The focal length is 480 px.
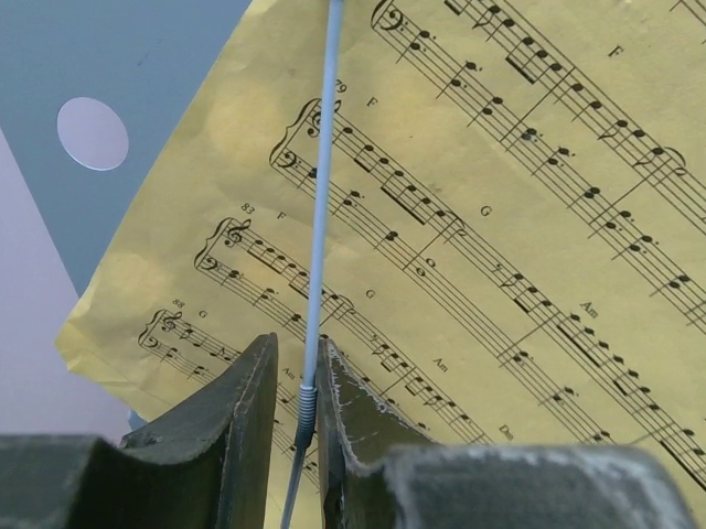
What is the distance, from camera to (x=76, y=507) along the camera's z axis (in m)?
0.03

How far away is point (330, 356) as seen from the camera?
12.4cm

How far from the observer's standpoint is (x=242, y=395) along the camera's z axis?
0.09m

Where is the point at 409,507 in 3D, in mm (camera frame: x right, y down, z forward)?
(4, 16, 31)

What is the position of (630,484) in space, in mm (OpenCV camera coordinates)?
(19, 15, 33)

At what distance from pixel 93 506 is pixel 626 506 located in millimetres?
37

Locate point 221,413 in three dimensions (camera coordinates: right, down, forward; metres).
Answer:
(-0.024, 0.027, 0.083)

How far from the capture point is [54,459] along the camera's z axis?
3.1cm

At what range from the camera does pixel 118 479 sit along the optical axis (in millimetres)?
36

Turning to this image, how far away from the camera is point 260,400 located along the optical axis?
0.10 m

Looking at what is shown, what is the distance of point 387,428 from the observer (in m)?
0.08

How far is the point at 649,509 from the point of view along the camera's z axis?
0.106ft

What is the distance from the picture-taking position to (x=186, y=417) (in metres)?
0.08
